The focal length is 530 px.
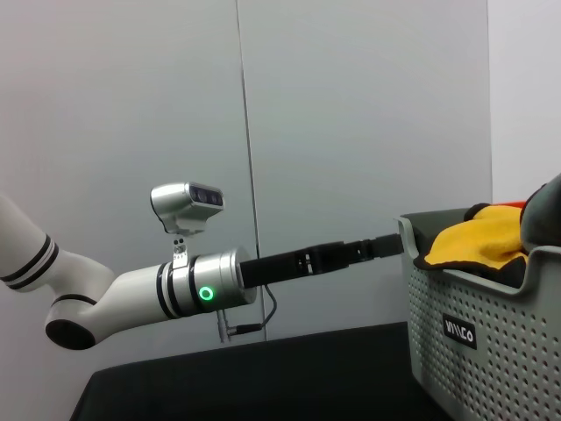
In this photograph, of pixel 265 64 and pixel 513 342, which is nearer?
pixel 513 342

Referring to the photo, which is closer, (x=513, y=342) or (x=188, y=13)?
(x=513, y=342)

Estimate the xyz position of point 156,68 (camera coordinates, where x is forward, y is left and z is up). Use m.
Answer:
(0.769, 0.187, 0.206)

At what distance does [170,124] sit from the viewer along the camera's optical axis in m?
0.780

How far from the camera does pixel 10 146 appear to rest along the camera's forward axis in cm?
74.2

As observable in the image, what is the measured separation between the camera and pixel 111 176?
0.772 meters

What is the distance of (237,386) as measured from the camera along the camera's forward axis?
25.86 inches

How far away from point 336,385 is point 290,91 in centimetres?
42.8

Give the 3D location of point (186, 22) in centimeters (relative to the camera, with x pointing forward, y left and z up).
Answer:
(76.9, 14.4, 27.3)

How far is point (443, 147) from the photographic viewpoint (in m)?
0.853

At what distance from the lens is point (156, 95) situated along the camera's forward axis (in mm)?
773

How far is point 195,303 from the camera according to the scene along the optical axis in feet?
1.599

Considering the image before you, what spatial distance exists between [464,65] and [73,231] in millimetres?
647

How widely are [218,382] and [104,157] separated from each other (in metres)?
0.356

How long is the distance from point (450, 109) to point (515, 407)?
545 millimetres

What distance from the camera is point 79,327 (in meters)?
0.496

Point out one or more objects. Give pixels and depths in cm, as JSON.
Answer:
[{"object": "plain grey wall", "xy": [351, 115], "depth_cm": 82.4}]

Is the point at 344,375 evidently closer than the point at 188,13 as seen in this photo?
Yes
